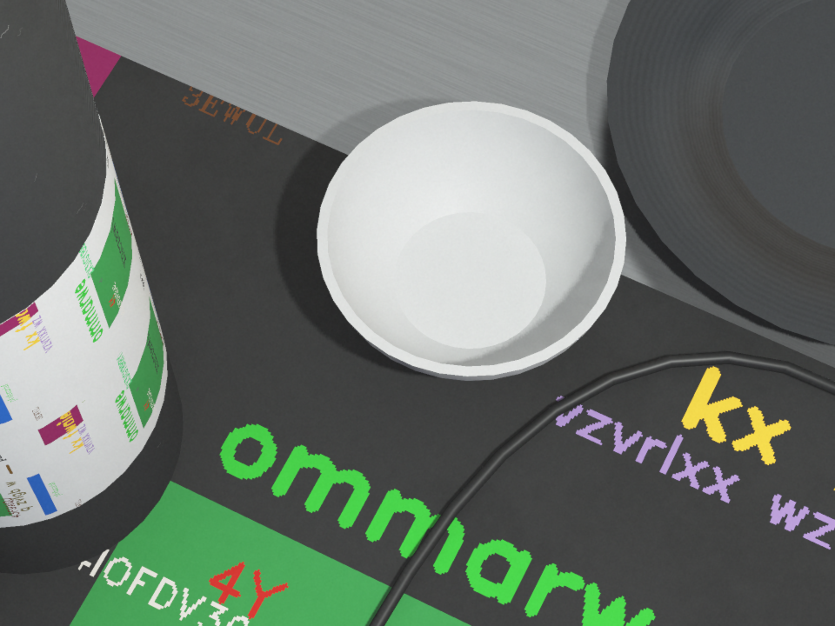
- The bowl at (x=471, y=240) — depth (inches)? Digits only.
= 25.0
- Would point (x=410, y=118) be more than 30 inches from the camera in this shot? (yes/no)
= no
- Less than 9.9 inches between the lens and point (x=694, y=246)? (yes/no)
= no
